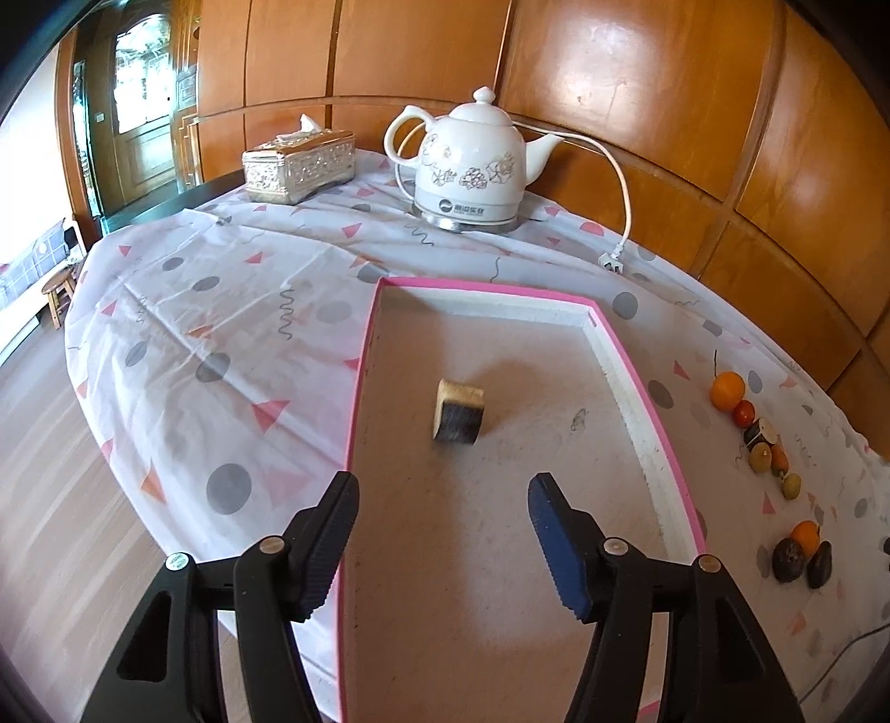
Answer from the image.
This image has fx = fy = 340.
> Hey, the place where the white electric kettle seen at (473, 167) is: how would the orange seen at (727, 391) have to move to get there, in the camera's left/right, up/down and forward/back? (Unit: centimeters)
left: 24.3, up: 26.6, forward: 9.7
> As seen in the frame, should the white electric kettle seen at (473, 167) be carried up or down to reach the pink-rimmed tray seen at (490, 287)?
down
> Direction in the image for moving the silver tissue box seen at (301, 164) to the pink-rimmed tray seen at (490, 287)? Answer up or down.
down
> Would you say the silver tissue box seen at (301, 164) is farther from the viewer than the orange seen at (727, 391), or closer to the viewer?
farther
> Is the silver tissue box seen at (301, 164) positioned on the right or on the left of the white electric kettle seen at (473, 167), as seen in the image?
left
